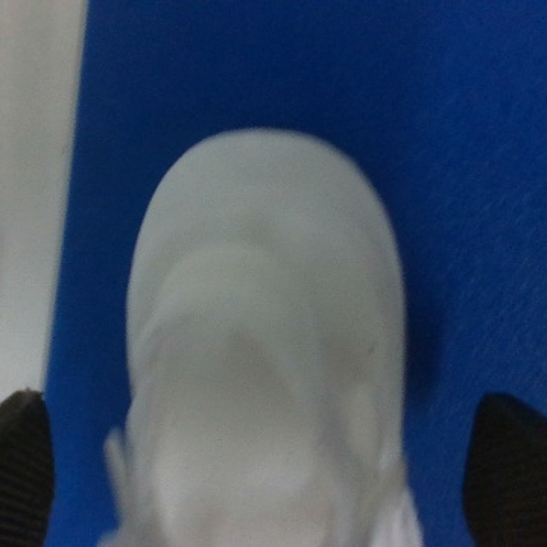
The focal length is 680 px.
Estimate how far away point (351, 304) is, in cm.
12.0
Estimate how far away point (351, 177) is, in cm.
12.1
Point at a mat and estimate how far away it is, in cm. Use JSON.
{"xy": [521, 181], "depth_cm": 11.6}
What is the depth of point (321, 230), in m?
0.121
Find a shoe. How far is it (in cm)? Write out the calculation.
Position in the image: (262, 304)
Edges: (126, 338), (404, 338)
Apparent size = 404 - 126 = 278 px
True size: about 5.2 cm
Distance from the camera = focal length * true size / apparent size = 680 * 5.2 / 278 = 12.7 cm
